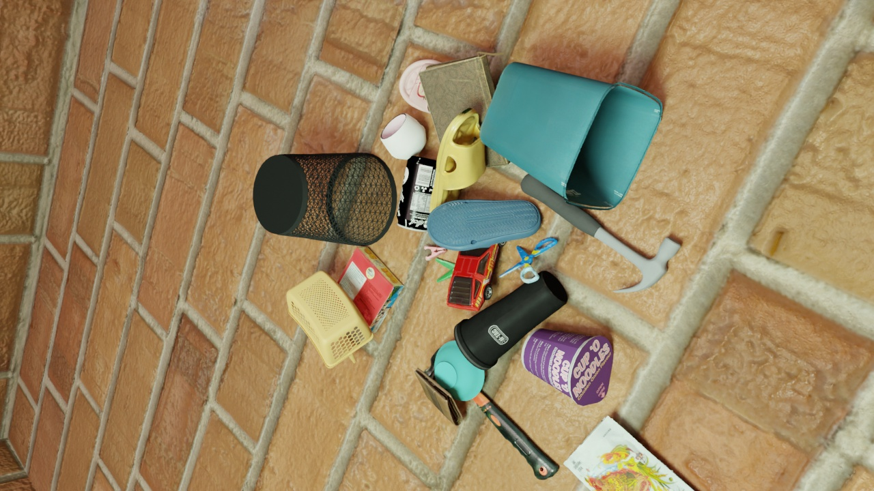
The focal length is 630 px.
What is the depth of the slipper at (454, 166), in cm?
118.7
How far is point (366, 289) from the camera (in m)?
1.407
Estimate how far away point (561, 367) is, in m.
1.038
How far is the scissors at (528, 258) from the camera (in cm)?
114.6
